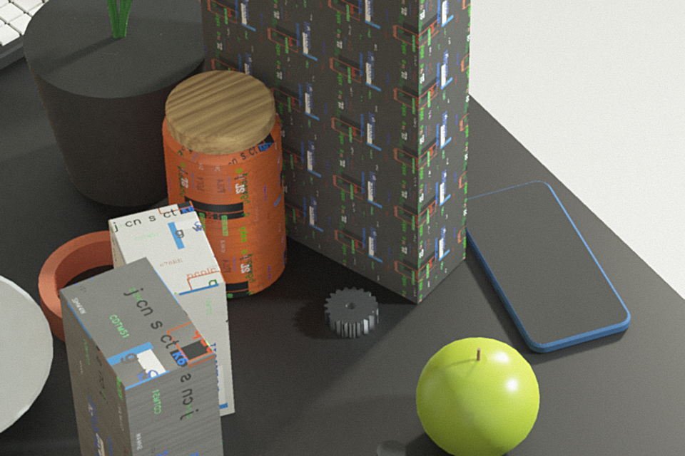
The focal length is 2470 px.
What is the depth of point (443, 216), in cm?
170.5
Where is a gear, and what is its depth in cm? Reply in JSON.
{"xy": [351, 313], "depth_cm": 170.8}
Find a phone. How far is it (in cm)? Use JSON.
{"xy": [542, 268], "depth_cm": 174.5}
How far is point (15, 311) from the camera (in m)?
1.70
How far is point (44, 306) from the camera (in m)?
1.71
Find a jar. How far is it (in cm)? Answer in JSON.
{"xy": [230, 173], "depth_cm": 165.1}
